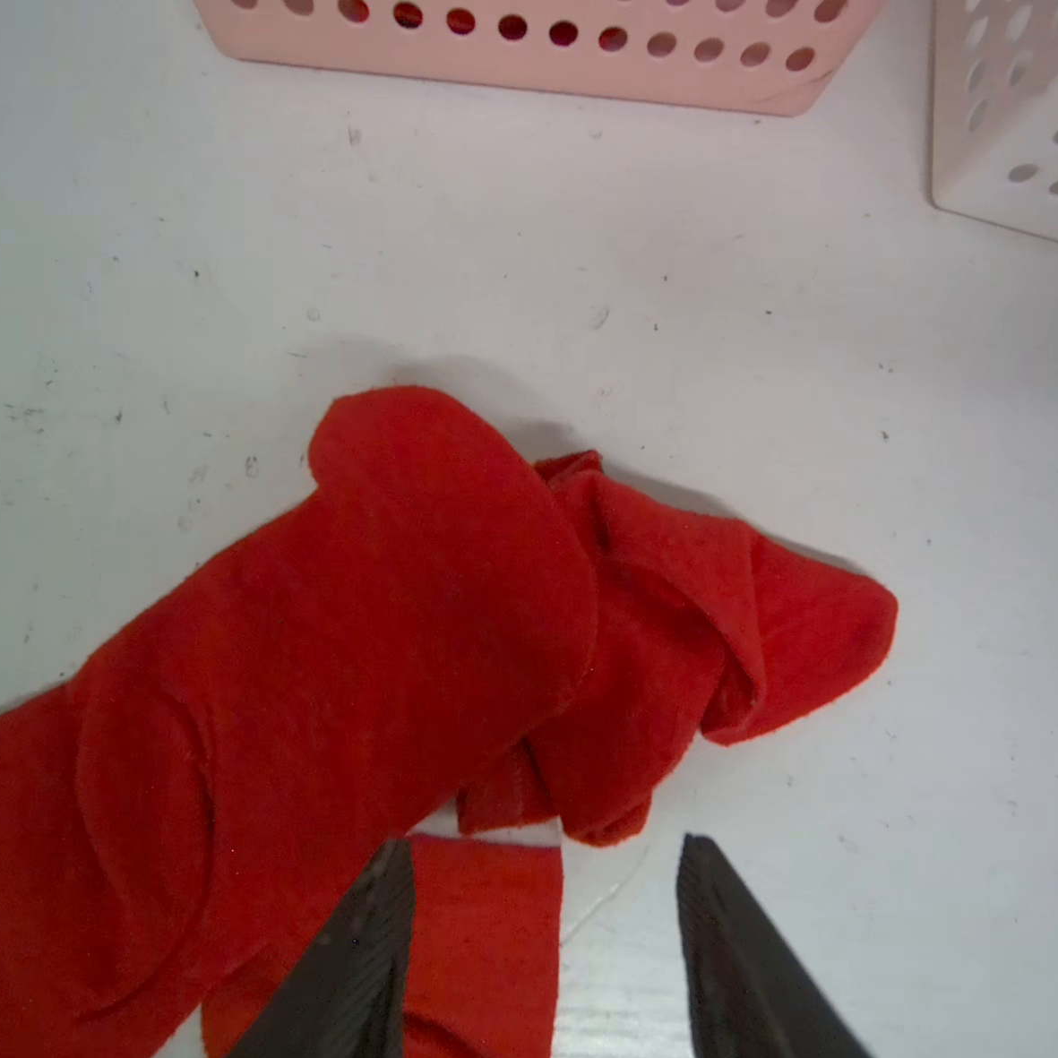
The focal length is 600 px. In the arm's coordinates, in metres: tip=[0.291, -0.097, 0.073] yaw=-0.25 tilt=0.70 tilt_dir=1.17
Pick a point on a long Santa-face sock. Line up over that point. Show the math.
Long Santa-face sock: pixel (19, 912)
Going straight down, the gripper lands at: (525, 806)
Offset right in the image ~ -0.109 m
Offset up in the image ~ -0.018 m
Image right, in the arm's axes = (cos(yaw), sin(yaw)) = (cos(-0.25), sin(-0.25)) = (0.969, -0.247)
Image up, in the arm's axes = (-sin(yaw), cos(yaw)) = (0.247, 0.969)
Move = offset right * image right + offset up * image up = -0.109 * (0.969, -0.247) + (-0.018) * (0.247, 0.969) = (-0.110, 0.009) m
Goal = tip + move = (0.291, -0.097) + (-0.110, 0.009) = (0.181, -0.088) m
Length of the move = sqrt((-0.110)**2 + 0.009**2) = 0.110 m
Lined up already (within 0.02 m)? 0.110 >= 0.02, so no
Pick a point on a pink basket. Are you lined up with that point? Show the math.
Pink basket: pixel (718, 54)
Going straight down, the gripper lands at: (525, 806)
Offset right in the image ~ 0.058 m
Offset up in the image ~ 0.201 m
Image right, in the arm's axes = (cos(yaw), sin(yaw)) = (cos(-0.25), sin(-0.25)) = (0.969, -0.247)
Image up, in the arm's axes = (-sin(yaw), cos(yaw)) = (0.247, 0.969)
Move = offset right * image right + offset up * image up = 0.058 * (0.969, -0.247) + 0.201 * (0.247, 0.969) = (0.106, 0.180) m
Goal = tip + move = (0.291, -0.097) + (0.106, 0.180) = (0.397, 0.083) m
Length of the move = sqrt(0.106**2 + 0.180**2) = 0.209 m
Lined up (within 0.02 m)? 0.209 >= 0.02, so no
